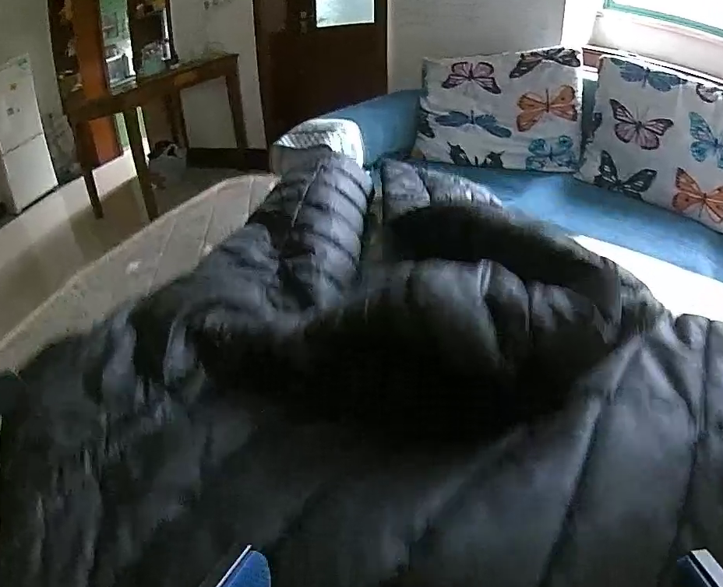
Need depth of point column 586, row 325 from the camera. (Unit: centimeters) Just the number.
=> 18.0
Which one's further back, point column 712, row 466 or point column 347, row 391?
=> point column 347, row 391
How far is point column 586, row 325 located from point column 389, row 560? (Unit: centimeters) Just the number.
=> 12.1
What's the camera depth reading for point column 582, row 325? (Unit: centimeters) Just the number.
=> 18.0
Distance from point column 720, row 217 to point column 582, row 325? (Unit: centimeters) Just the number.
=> 169.8
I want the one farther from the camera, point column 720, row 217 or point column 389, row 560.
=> point column 720, row 217
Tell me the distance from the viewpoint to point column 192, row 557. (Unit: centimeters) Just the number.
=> 14.0
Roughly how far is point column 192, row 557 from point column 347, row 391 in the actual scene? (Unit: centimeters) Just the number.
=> 9.3
